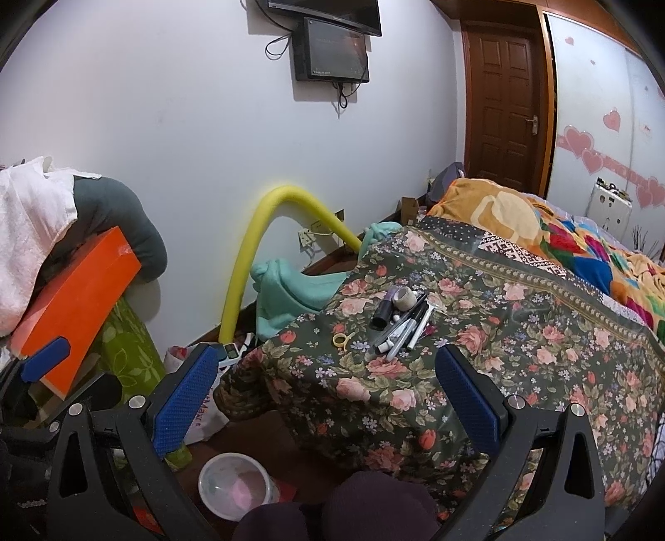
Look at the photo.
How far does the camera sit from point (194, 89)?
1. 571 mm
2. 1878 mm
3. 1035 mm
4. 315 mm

1. 571 mm

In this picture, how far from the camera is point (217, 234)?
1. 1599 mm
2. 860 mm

2. 860 mm

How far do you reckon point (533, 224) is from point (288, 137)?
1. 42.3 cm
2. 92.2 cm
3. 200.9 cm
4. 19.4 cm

2. 92.2 cm

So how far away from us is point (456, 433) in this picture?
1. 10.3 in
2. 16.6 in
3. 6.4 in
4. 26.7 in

1. 10.3 in

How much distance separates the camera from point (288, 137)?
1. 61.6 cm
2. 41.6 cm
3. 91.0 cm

3. 91.0 cm

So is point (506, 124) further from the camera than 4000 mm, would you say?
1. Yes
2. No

2. No

